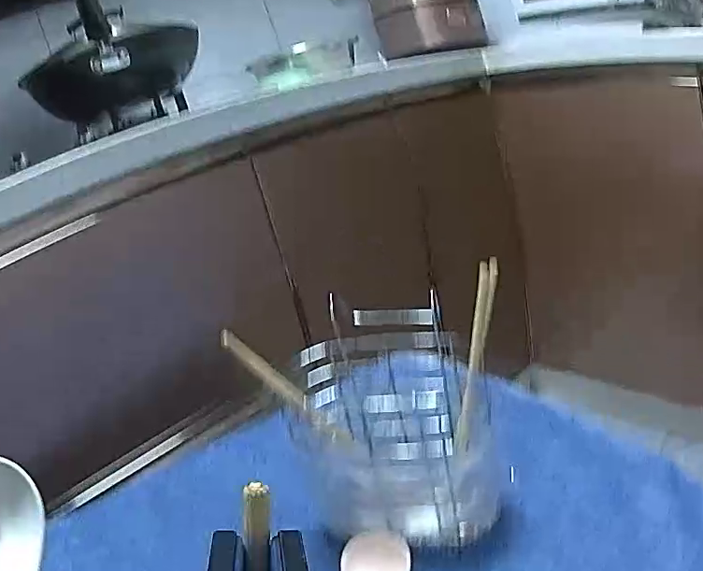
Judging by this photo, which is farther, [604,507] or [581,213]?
[581,213]

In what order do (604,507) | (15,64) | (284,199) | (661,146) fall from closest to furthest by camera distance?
1. (604,507)
2. (284,199)
3. (661,146)
4. (15,64)

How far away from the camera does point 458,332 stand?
3.693 ft

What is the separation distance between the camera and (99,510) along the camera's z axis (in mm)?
515

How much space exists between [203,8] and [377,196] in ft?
2.576

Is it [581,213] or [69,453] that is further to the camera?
[581,213]

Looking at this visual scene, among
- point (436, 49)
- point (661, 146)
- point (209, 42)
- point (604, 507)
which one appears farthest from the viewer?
point (436, 49)

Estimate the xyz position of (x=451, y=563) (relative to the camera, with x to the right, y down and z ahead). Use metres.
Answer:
(0.079, 0.196, 0.378)

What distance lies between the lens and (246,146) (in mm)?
761

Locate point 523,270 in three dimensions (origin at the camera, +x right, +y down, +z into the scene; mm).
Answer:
(392, -45, 1272)

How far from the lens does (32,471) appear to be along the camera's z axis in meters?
0.582

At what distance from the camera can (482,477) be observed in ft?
1.236

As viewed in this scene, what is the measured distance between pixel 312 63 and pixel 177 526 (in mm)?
1040

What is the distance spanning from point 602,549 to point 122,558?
1.326ft

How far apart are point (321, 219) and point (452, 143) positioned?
36.1 cm

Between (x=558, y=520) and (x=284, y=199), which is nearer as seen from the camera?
(x=558, y=520)

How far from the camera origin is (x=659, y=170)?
93.8 cm

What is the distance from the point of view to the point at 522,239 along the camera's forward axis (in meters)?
1.241

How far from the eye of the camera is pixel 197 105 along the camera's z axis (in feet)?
4.348

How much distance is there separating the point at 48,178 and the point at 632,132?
3.100 ft

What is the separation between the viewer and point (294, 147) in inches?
32.12

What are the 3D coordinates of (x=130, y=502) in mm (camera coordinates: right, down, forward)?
(-222, 216, 520)

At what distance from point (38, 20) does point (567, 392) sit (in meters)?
1.470
